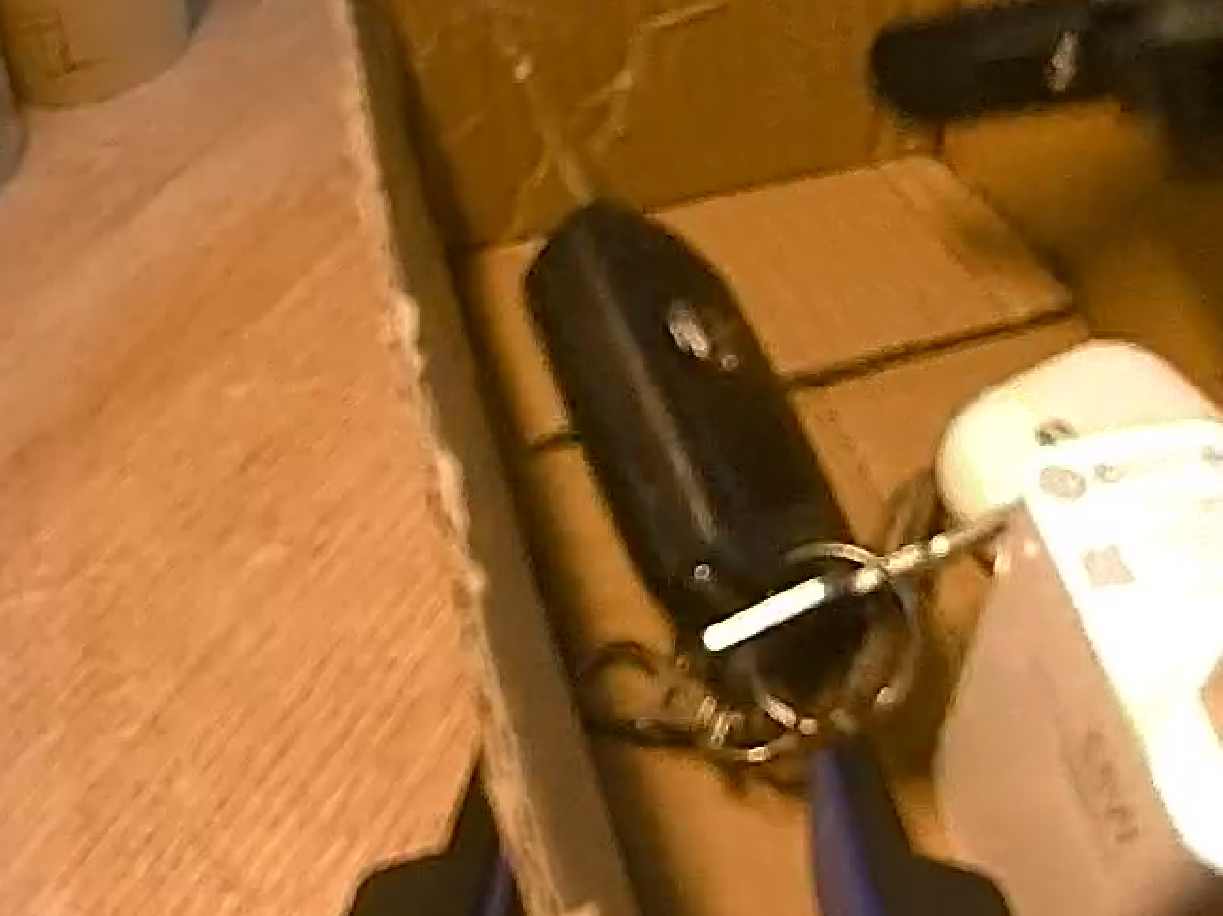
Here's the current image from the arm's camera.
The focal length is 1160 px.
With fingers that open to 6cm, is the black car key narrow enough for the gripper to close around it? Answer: Yes
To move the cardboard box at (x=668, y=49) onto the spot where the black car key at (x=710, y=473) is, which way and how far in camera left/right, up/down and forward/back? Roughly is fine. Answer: Right by 0cm / down by 8cm / back by 6cm
